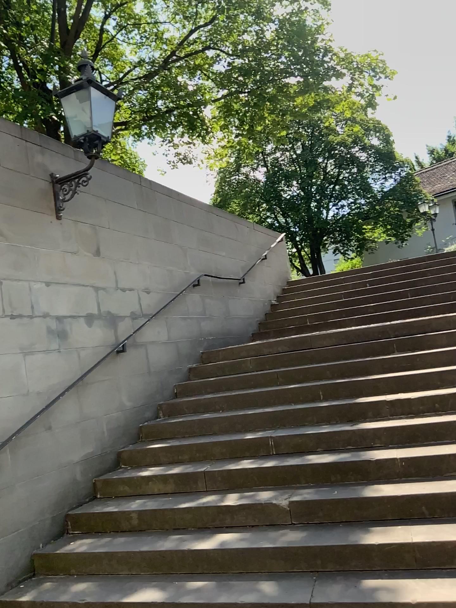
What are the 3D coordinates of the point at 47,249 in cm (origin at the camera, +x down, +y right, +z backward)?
(-43, -149, -416)

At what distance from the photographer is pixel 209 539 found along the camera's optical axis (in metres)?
3.20

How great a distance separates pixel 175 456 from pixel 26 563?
1278mm

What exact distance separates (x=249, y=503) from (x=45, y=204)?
2.90 metres

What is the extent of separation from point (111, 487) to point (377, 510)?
1.97m

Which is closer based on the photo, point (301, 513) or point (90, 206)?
point (301, 513)

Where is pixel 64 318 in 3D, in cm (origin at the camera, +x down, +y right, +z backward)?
(13, -135, -416)

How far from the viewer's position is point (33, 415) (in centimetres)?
367

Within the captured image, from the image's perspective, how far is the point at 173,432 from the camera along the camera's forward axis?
4469mm

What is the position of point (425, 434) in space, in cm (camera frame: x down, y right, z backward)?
(95, 141, -365)

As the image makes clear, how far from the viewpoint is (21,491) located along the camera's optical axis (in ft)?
11.3

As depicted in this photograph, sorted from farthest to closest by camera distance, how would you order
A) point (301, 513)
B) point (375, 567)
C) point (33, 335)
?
point (33, 335) → point (301, 513) → point (375, 567)

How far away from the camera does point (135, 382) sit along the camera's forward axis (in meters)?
4.86

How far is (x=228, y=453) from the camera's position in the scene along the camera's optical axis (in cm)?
402

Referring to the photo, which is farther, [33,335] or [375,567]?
[33,335]

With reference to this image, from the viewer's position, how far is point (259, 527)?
3227 mm

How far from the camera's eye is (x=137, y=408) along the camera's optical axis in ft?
15.7

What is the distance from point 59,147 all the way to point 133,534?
324cm

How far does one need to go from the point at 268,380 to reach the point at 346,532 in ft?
6.82

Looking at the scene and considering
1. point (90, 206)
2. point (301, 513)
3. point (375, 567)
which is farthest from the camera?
point (90, 206)

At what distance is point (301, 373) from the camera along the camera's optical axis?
195 inches

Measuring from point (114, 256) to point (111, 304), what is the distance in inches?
19.5
